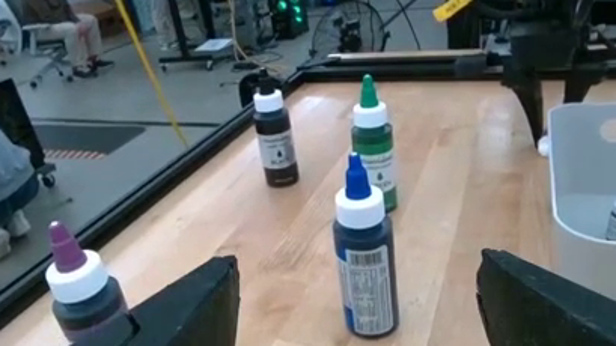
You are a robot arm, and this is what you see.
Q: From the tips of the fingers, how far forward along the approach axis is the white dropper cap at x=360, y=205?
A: 152 millimeters
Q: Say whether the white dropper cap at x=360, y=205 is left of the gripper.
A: no
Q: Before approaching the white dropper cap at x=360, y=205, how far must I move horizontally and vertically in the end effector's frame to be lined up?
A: right: 17 millimeters, down: 50 millimeters
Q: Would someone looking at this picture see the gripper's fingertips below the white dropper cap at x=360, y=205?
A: yes
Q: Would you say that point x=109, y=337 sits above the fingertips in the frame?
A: no
